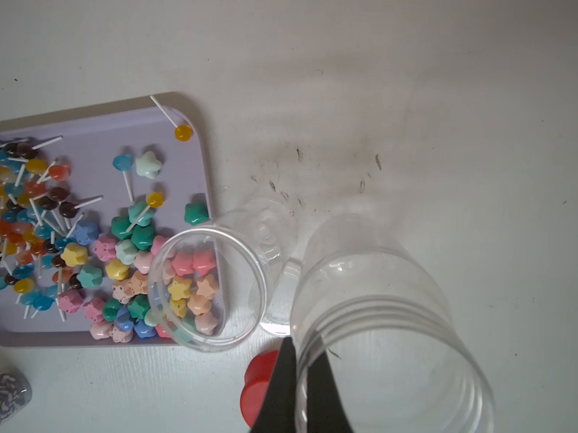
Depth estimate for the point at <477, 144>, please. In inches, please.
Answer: around 7.9 inches
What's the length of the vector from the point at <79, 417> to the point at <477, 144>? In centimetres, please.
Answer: around 52.4 centimetres
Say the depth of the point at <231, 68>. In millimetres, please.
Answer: around 221 millimetres
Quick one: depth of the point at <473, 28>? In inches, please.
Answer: around 7.4 inches
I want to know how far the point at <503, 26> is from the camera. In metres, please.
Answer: around 0.185 metres
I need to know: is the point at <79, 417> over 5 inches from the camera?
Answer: yes
